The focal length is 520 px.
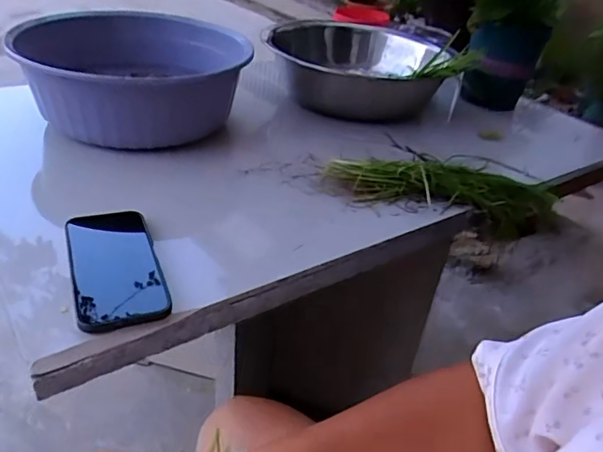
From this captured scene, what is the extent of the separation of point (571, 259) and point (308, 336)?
1194 millimetres

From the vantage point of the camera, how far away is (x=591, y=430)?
266mm

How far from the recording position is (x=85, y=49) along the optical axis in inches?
33.64

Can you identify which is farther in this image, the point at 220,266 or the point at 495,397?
the point at 220,266

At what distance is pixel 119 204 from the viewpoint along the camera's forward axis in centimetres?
69.8

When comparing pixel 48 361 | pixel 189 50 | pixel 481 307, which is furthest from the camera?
pixel 481 307

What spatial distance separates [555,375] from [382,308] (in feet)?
2.281

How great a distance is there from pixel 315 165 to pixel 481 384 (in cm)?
39.5

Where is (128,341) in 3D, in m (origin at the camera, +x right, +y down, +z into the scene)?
(-0.144, 0.096, 0.432)

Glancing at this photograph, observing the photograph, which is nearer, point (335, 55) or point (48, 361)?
point (48, 361)

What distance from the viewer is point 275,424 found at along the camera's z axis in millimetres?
539

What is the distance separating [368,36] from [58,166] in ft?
2.192

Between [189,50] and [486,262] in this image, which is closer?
[189,50]

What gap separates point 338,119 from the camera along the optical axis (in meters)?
0.872

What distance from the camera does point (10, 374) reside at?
1150 millimetres

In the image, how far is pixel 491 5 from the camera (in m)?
0.927

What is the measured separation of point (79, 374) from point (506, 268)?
1.519 m

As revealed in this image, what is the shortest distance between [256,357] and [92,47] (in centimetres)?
62.6

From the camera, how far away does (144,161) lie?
0.675 m

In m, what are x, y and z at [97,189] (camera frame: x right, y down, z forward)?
(-0.279, -0.050, 0.707)

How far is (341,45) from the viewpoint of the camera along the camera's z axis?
3.540ft

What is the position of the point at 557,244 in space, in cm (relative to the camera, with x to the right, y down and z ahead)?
(89.9, 6.3, 184.3)

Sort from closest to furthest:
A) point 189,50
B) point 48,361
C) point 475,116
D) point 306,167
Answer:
point 48,361
point 306,167
point 189,50
point 475,116
